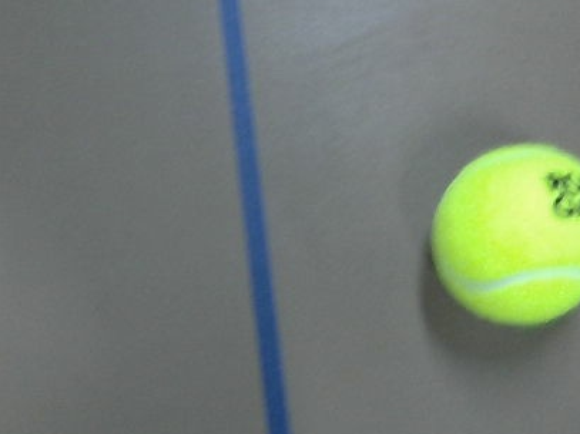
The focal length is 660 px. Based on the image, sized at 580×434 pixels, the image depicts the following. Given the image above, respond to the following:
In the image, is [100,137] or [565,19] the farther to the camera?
[565,19]

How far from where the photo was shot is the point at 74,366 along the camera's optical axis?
0.849 ft

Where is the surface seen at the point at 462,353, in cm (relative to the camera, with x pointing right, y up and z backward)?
(6.9, -5.5, -26.5)

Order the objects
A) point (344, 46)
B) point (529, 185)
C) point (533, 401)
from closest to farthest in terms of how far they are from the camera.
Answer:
point (529, 185) → point (533, 401) → point (344, 46)

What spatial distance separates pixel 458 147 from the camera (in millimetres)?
285

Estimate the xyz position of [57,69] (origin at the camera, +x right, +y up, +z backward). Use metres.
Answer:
(-0.101, 0.065, -0.286)

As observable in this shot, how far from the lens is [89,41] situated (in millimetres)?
290

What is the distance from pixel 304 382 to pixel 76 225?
0.373 ft

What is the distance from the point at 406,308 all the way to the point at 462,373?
0.111 ft

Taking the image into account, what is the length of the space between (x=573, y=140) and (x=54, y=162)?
0.730 feet

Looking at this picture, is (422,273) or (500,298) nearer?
(500,298)

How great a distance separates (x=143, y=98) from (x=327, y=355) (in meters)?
0.13

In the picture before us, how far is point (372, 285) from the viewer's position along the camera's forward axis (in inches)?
10.64

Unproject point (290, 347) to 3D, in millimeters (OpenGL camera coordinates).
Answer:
(0, -53, -264)

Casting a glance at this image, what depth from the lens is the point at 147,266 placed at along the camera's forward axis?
0.882 feet

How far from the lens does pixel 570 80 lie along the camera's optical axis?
0.966ft

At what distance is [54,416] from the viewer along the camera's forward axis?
0.25m

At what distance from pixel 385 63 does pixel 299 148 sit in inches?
2.16

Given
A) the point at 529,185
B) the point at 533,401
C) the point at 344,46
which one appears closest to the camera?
the point at 529,185

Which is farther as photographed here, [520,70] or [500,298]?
[520,70]

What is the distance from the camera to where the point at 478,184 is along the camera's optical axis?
246 mm

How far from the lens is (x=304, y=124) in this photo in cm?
28.5
